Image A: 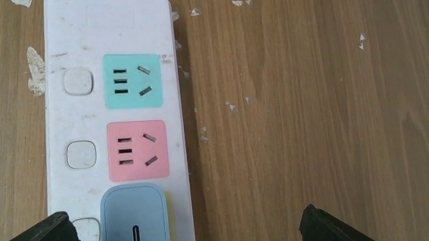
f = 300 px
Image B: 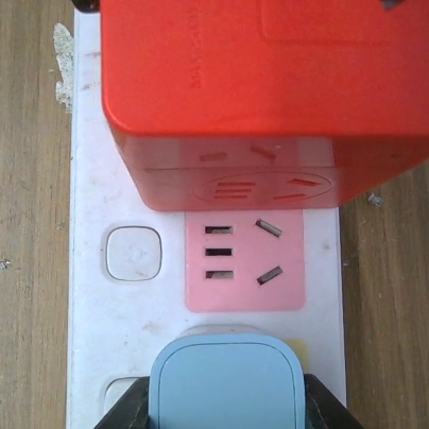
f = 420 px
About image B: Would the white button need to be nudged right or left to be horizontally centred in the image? right
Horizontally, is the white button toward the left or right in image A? left
